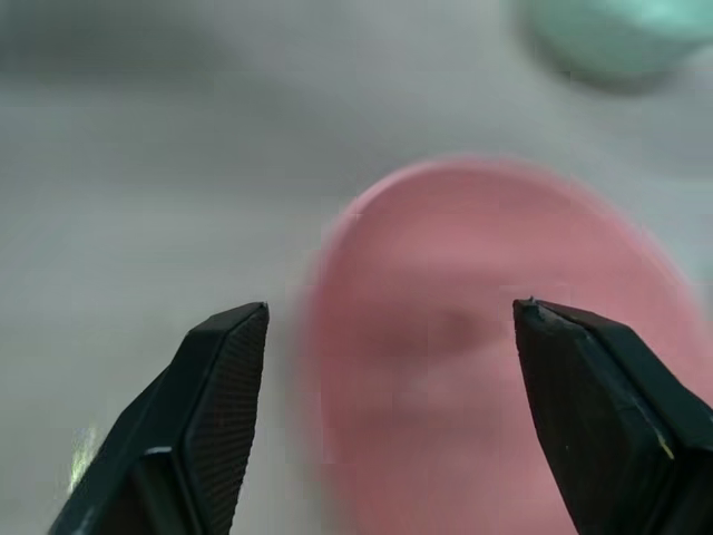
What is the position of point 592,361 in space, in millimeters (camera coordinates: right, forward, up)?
(38, 68, -15)

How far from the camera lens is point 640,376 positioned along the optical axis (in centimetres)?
6.3

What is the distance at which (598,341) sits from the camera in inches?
2.83

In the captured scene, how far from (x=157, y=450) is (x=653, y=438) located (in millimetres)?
65

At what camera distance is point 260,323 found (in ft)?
0.31

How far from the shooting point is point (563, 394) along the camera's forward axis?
2.99 inches

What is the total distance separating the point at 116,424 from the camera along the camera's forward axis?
0.06 meters

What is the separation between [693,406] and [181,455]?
6.9cm

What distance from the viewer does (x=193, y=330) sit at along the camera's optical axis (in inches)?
3.09

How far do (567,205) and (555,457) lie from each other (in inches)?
6.23

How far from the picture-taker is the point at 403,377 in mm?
145

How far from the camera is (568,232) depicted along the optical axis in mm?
198

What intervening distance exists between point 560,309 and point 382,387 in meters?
0.07

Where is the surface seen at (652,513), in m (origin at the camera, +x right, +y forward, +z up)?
(0.041, 0.058, -0.033)

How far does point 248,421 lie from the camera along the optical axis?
8.5cm

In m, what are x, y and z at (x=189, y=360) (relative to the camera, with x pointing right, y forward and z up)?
(-0.026, 0.070, -0.015)
